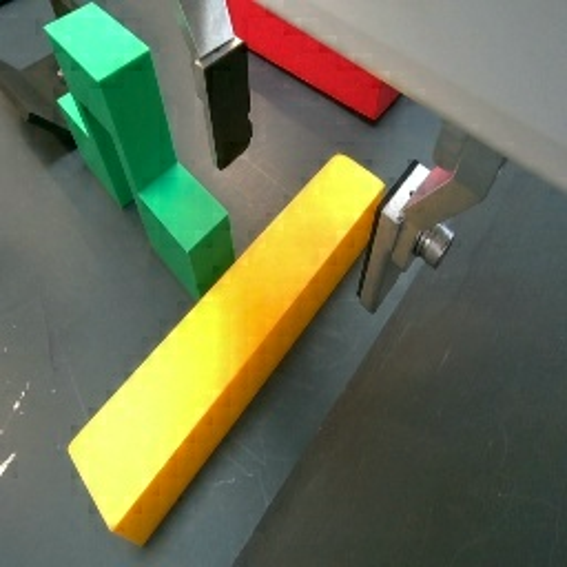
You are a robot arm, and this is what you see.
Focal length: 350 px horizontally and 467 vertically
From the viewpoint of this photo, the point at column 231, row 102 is 16 centimeters away.
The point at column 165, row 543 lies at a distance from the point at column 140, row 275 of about 13 centimeters.
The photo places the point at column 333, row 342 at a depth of 21 centimeters.
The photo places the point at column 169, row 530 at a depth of 17 centimeters.
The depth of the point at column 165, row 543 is 17 centimeters.
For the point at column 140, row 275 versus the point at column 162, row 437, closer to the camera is the point at column 162, row 437.
